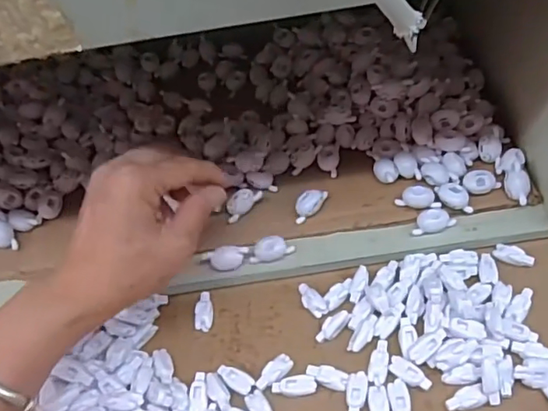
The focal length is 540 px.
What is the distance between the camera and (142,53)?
56.2 centimetres

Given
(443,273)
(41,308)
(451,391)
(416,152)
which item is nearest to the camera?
(41,308)

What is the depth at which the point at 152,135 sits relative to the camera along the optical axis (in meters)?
0.511

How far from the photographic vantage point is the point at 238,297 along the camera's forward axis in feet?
1.348

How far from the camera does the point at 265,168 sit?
1.481 feet

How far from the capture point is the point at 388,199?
1.398ft

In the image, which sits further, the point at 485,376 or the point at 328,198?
the point at 328,198

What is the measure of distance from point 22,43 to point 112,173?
9.6cm

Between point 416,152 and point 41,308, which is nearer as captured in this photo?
point 41,308

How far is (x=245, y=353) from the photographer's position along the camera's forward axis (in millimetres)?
381

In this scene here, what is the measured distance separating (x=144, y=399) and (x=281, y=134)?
244mm

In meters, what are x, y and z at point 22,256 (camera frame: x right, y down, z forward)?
(-0.207, 0.042, 0.456)

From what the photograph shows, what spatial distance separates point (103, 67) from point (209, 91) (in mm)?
121

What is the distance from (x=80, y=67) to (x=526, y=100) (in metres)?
0.432

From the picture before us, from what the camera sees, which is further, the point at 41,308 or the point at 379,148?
the point at 379,148

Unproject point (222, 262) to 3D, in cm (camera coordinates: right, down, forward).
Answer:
(-3.9, 4.3, 40.7)

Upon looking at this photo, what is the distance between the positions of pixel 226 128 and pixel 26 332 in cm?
25.0

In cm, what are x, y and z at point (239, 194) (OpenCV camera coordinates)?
(-2.7, -0.8, 43.0)

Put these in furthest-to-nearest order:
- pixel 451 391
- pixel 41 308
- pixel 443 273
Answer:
1. pixel 443 273
2. pixel 451 391
3. pixel 41 308

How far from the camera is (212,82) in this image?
0.548 m

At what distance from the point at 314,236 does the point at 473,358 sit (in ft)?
0.479

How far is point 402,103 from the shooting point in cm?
45.7

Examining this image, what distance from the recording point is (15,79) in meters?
0.534
